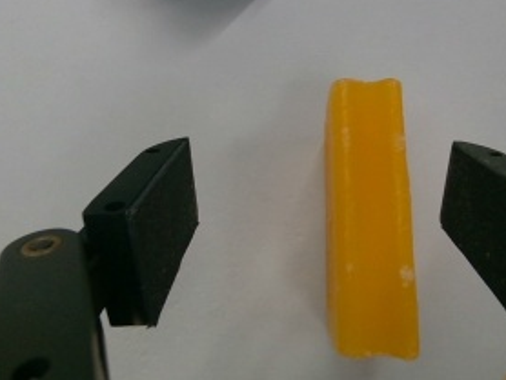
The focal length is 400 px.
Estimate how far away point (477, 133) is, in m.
0.23
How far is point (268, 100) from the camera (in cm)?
23.4
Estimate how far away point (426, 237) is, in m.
0.21
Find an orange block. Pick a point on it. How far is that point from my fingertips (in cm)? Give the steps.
Where the fingertips would meet: pixel (328, 183), depth: about 11.2 cm
Orange block: pixel (372, 222), depth: about 14.9 cm
Forward = object depth - fingertip depth = 14.9 - 11.2 = 3.7 cm
Right of the fingertips: about 2.0 cm
Down from the fingertips: about 1.5 cm
Straight-line distance = sqrt(forward^2 + right^2 + down^2) = sqrt(3.7^2 + 2.0^2 + 1.5^2) = 4.5 cm
